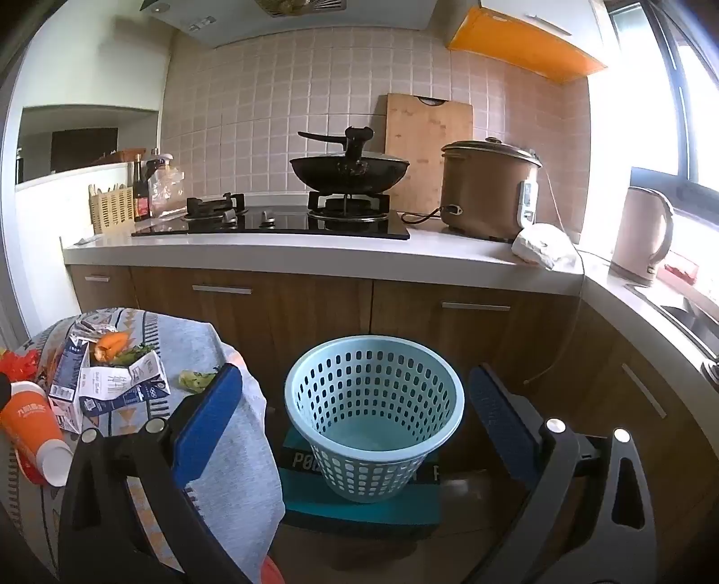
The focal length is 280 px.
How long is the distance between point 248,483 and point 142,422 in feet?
0.481

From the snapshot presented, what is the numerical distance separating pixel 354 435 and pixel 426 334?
265 mm

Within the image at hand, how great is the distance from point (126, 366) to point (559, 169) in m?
1.399

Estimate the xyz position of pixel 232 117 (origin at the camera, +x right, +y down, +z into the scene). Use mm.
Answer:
(-500, -691, 855)

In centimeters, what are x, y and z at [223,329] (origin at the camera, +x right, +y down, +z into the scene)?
(-29.7, 8.3, 55.4)

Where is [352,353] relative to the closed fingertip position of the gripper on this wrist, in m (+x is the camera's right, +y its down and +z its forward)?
(-0.011, 0.078, 0.381)

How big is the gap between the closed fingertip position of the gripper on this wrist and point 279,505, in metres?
0.204

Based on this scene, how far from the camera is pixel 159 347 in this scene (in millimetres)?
335

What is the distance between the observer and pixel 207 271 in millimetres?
492

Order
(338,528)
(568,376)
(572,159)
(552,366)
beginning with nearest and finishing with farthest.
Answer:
(338,528) → (568,376) → (552,366) → (572,159)

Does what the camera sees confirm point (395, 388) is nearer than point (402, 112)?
Yes

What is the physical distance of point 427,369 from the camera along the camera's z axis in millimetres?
469

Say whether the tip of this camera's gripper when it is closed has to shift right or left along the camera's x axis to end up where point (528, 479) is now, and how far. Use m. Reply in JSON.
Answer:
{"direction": "right", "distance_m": 0.049}

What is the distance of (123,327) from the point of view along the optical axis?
1.136 feet

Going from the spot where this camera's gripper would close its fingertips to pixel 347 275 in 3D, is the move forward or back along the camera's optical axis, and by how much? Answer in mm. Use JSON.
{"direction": "forward", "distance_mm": 336}

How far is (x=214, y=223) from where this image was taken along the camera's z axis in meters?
0.612

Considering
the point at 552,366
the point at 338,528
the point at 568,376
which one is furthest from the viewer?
the point at 552,366

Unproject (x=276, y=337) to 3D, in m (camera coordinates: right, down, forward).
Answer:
(-0.170, 0.093, 0.550)

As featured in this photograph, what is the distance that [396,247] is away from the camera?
0.470m

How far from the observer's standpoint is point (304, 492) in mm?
432

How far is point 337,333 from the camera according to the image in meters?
0.536

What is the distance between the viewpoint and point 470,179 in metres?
0.581

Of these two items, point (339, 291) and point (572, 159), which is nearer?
point (339, 291)

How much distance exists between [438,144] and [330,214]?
1.634 feet

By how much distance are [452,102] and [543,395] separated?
3.197 feet

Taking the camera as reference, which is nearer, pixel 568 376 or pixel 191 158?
pixel 568 376

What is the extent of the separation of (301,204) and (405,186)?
1.266 ft
